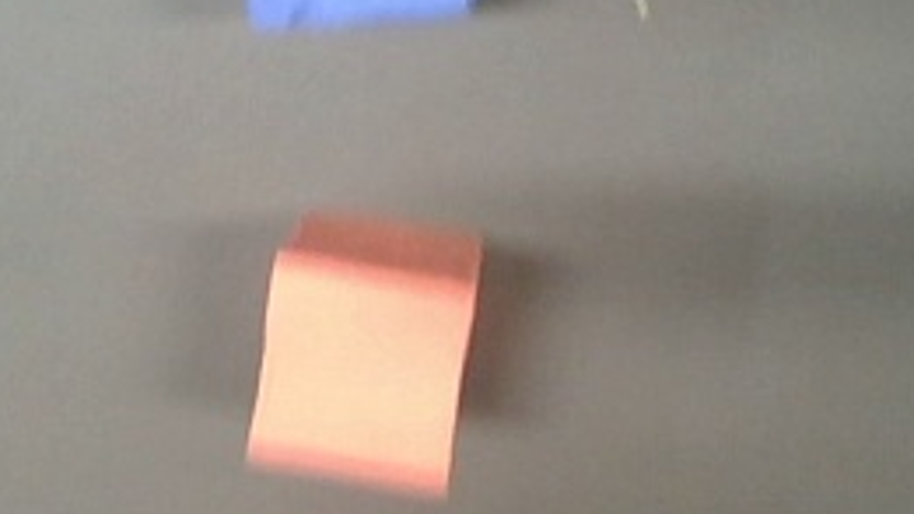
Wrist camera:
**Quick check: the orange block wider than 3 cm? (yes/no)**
yes

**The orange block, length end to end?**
8.1 cm

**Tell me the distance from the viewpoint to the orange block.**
38.4 cm

